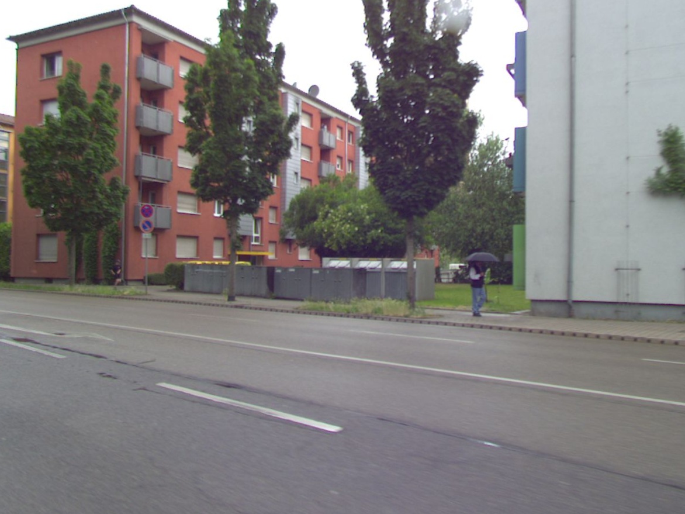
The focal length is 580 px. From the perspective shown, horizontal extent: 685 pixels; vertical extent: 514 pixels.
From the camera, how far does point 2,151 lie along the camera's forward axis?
202 feet

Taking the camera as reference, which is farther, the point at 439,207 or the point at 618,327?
the point at 439,207

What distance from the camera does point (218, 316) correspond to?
60.3 ft

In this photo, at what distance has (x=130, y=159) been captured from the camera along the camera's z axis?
33.3m

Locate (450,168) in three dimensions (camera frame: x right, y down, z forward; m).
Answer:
(2.91, -2.31, 15.41)

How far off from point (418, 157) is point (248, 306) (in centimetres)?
890

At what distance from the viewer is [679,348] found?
1075 cm

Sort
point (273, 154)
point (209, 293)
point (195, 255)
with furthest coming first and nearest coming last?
1. point (195, 255)
2. point (209, 293)
3. point (273, 154)

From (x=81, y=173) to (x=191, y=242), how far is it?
10.9 m

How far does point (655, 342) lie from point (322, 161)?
4377 cm

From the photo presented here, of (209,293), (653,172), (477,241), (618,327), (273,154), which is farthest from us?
(477,241)

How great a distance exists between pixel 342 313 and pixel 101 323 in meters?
6.56

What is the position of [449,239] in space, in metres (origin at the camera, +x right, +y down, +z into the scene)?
(8.32, -1.32, 44.99)

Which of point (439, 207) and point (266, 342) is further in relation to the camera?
point (439, 207)

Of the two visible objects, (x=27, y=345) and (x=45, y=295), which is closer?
(x=27, y=345)

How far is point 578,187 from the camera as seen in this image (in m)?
15.4

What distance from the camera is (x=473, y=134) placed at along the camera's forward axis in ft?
54.3

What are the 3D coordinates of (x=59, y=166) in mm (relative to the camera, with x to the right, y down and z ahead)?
(-13035, -4078, 27574)

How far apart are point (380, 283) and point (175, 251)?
17.3 meters

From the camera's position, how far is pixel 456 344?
11.0 metres

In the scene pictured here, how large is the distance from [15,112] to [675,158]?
3833cm

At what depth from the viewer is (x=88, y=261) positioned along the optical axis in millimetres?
34206

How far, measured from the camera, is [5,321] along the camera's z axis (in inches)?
650
